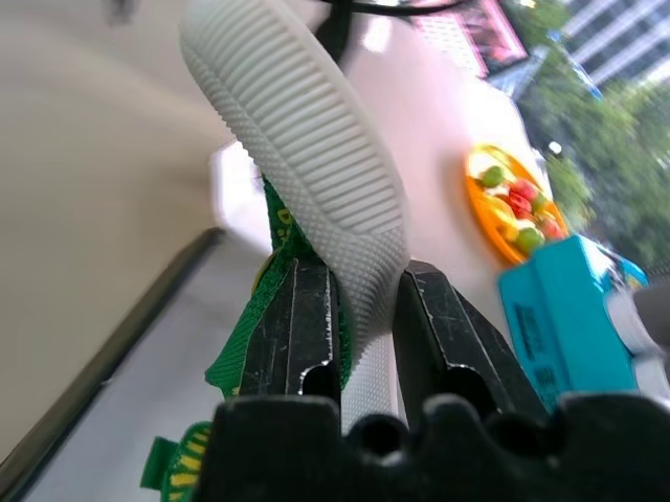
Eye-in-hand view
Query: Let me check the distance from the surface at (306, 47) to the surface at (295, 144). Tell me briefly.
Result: My estimate is 0.7 inches.
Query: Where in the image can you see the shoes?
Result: (314, 168)
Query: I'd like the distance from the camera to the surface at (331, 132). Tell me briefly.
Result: Estimated at 2.9 inches.
